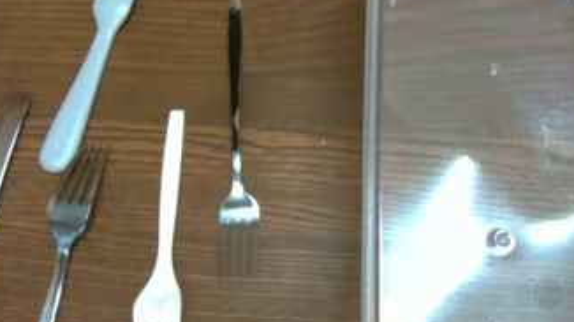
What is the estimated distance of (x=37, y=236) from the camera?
375 mm

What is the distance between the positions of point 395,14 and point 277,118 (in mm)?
114

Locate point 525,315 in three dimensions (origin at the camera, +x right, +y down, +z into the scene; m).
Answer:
(0.146, 0.095, 0.333)

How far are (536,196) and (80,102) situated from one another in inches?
11.98

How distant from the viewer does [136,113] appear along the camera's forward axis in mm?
395

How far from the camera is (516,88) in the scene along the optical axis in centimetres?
37.8

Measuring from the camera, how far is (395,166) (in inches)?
14.53

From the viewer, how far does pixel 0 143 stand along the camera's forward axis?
39.4 centimetres

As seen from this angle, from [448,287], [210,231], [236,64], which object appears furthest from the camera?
[236,64]

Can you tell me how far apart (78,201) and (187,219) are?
0.068m

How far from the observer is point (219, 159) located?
38.0cm

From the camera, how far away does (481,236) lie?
1.149 feet

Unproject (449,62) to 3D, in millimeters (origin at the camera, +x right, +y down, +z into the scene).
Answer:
(114, -69, 388)

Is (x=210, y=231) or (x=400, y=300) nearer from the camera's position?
(x=400, y=300)

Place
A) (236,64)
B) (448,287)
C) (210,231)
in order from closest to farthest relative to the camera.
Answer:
(448,287)
(210,231)
(236,64)

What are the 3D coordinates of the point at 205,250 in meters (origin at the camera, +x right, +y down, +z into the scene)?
(-0.049, 0.055, 0.363)

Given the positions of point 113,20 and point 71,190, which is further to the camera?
point 113,20

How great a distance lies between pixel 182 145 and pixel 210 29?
0.087m

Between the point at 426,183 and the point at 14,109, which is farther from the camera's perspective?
the point at 14,109

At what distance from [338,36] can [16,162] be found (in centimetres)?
22.5

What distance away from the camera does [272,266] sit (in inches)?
14.04

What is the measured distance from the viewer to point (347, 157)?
1.225 ft

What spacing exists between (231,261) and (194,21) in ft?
0.559
